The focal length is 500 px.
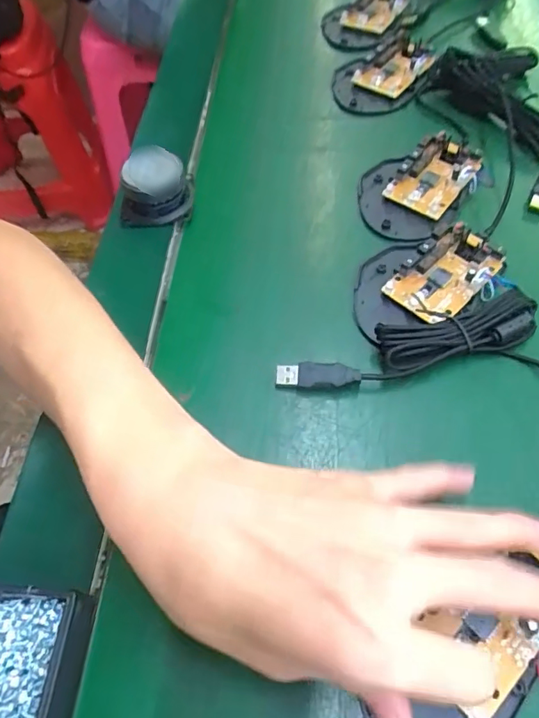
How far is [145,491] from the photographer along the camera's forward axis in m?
0.18

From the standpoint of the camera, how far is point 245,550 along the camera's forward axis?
0.559ft

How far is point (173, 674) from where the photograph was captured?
214 millimetres

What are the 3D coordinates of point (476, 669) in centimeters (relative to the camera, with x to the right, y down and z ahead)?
(7.0, 10.5, 16.9)

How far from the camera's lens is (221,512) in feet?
0.58

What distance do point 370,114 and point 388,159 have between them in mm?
67

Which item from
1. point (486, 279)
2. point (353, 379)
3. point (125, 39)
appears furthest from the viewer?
point (125, 39)

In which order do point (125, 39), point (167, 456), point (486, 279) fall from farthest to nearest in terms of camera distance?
point (125, 39) > point (486, 279) > point (167, 456)

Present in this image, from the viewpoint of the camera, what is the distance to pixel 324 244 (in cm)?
34.4

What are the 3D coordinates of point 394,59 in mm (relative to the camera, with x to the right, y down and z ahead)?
(107, -258, 431)

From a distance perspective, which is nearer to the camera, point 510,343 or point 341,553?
point 341,553

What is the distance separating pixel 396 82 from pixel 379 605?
1.335 feet

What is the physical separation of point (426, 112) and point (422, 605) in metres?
0.38

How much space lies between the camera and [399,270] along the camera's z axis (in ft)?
1.02

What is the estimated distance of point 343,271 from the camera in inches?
12.94

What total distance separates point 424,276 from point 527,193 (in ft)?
0.37

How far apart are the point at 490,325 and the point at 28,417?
1069mm

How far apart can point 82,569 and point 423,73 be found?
0.45 meters

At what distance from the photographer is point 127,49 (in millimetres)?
933

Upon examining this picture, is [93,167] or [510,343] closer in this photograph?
[510,343]

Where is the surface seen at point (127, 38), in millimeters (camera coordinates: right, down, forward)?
(-261, -588, 916)

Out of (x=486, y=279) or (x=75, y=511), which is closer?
(x=75, y=511)

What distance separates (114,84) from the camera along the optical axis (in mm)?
1016
